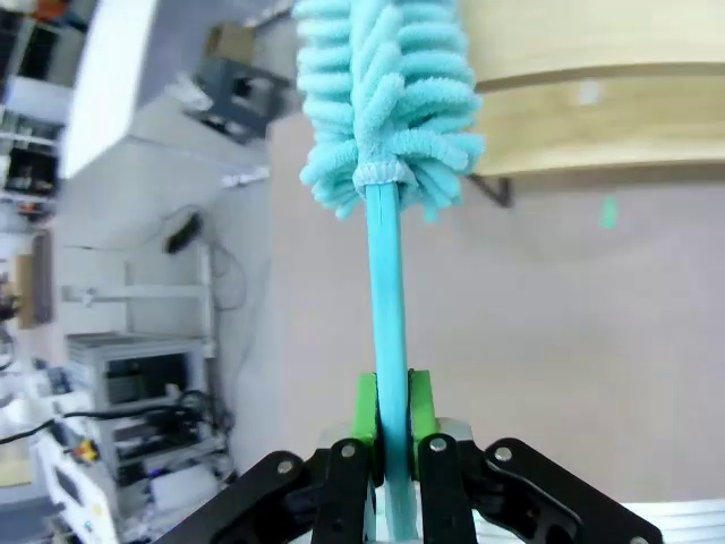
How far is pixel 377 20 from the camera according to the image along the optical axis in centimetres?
11.9

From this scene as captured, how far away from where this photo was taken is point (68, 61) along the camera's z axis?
3.461 meters

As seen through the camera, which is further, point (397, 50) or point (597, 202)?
point (597, 202)

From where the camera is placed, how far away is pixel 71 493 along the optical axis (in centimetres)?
153.2

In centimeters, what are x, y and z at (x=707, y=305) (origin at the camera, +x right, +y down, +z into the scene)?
(41.1, 3.1, 37.5)

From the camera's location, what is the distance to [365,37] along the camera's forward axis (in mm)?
120

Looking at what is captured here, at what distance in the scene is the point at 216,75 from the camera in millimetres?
1534

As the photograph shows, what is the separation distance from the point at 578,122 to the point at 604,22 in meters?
0.180

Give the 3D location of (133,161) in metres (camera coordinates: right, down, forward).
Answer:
(-1.722, -0.867, 2.601)

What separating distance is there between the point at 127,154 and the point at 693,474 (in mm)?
3434

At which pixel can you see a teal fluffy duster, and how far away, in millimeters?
[385,91], 114 millimeters

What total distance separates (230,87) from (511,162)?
1618mm

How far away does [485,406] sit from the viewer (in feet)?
1.702

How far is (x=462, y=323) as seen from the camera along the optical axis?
1.760 ft

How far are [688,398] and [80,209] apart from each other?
4.181 meters

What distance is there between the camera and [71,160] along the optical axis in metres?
1.258

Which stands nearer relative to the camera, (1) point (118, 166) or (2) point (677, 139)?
(2) point (677, 139)

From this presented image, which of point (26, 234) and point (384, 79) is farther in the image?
point (26, 234)
